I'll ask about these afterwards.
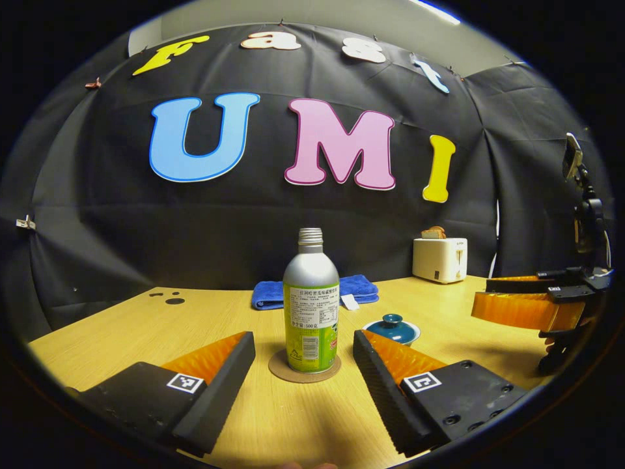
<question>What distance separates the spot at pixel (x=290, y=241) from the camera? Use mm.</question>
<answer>Approximately 604 millimeters</answer>
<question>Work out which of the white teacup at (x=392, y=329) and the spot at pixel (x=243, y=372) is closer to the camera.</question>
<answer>The spot at pixel (x=243, y=372)</answer>
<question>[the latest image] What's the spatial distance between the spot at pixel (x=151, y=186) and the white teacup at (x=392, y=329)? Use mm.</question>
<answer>Approximately 709 millimeters</answer>
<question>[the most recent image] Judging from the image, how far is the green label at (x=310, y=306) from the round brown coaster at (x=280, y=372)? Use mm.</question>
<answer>Approximately 130 millimeters</answer>
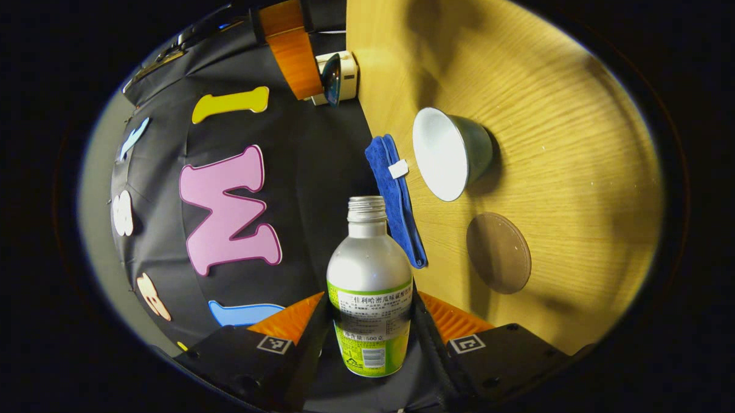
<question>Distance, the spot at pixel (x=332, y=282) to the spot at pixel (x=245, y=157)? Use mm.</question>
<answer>Approximately 522 millimeters</answer>
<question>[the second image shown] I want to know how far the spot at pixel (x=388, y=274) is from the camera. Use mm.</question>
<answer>Approximately 106 millimeters</answer>
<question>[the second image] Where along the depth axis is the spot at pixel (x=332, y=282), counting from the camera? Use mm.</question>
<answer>Approximately 113 millimeters</answer>
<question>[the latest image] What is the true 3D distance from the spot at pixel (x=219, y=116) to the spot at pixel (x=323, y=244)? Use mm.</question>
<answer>Approximately 606 millimeters</answer>
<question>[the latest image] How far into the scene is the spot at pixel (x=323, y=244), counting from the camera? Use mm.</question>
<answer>Approximately 486 millimeters</answer>
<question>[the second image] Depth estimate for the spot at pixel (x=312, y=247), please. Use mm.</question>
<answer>Approximately 477 millimeters</answer>
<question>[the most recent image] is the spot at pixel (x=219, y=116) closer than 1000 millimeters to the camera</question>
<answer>Yes</answer>
